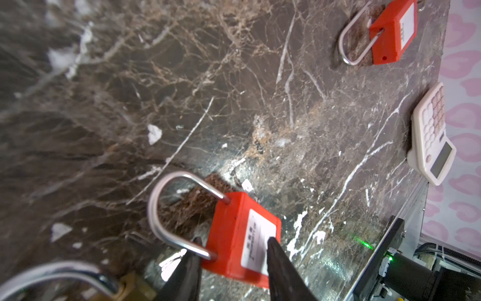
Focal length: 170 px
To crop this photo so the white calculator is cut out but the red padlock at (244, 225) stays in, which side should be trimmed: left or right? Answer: Right
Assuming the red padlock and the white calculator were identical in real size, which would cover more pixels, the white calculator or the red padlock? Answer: The red padlock
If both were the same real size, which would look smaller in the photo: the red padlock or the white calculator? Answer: The white calculator
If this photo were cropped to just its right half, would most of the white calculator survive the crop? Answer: Yes
